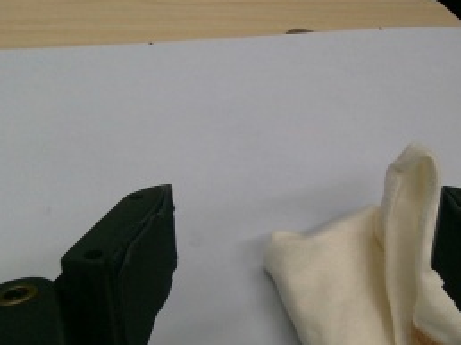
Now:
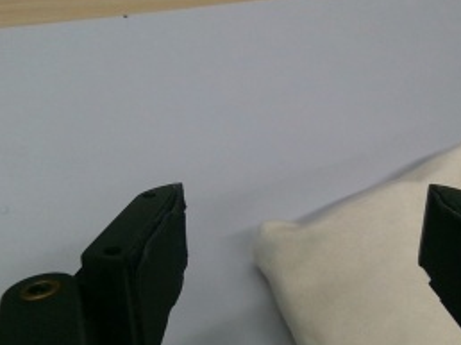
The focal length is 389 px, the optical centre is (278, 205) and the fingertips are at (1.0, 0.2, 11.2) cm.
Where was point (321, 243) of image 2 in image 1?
[325, 251]
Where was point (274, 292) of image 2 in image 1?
[279, 291]
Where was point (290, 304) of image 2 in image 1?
[294, 302]
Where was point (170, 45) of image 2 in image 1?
[189, 71]
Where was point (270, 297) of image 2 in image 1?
[276, 295]
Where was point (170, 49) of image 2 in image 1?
[189, 75]
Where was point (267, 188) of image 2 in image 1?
[275, 202]
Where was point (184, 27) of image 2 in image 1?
[202, 56]
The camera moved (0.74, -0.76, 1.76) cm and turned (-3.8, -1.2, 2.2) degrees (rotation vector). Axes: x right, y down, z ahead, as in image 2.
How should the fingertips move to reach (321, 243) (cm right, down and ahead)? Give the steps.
Match in image 1: (325, 251)
Lens distortion: small
Corrected for the turn = (325, 251) rotated by (3.8, 1.2, -2.2) degrees = (334, 223)
Parallax in y = 223 - 243 = -20 px
Pixels from centre = 223 - 205 = 18 px
Depth = (focal length * move down - pixels from centre * move ahead) / parallax = (389 * (-0.76) - 18 * 1.76) / (-20) = (-295.64 - 31.68) / (-20) = -327.32 / (-20) = 16.4 cm
Right of the camera = (x - centre x) * depth / focal length = (321 - 278) * 16.4 / 389 = 1.8 cm
Down from the camera = (y - centre y) * depth / focal length = (243 - 205) * 16.4 / 389 = 1.6 cm
From the fingertips = (right, down, depth) - fingertips = (1.8, 1.6, 16.4) - (1.0, 0.2, 11.2) = (0.8, 1.4, 5.2) cm
Between the fingers? no
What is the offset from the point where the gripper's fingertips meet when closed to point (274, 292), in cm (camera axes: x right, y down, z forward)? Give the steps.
Match in image 1: (279, 291)
Lens distortion: small
Corrected for the turn = (279, 291) rotated by (3.8, 1.2, -2.2) degrees = (290, 264)
Parallax in y = 264 - 292 = -28 px
Pixels from centre = 264 - 205 = 59 px
Depth = (focal length * move down - pixels from centre * move ahead) / parallax = (389 * (-0.76) - 59 * 1.76) / (-28) = (-295.64 - 103.84) / (-28) = -399.48 / (-28) = 14.3 cm
Right of the camera = (x - centre x) * depth / focal length = (274 - 278) * 14.3 / 389 = -0.1 cm
Down from the camera = (y - centre y) * depth / focal length = (292 - 205) * 14.3 / 389 = 3.2 cm
From the fingertips = (right, down, depth) - fingertips = (-0.1, 3.2, 14.3) - (1.0, 0.2, 11.2) = (-1.1, 3.0, 3.1) cm
Between the fingers? no
